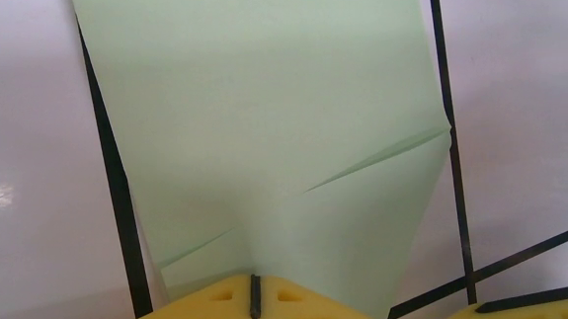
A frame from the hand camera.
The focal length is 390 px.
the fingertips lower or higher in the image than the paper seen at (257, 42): lower
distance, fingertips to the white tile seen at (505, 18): 12.3 centimetres
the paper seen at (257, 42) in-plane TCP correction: right by 0.0 centimetres; up by 5.4 centimetres
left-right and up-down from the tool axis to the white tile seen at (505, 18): right by 8.5 centimetres; up by 5.5 centimetres
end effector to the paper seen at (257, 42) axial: 3.0 centimetres
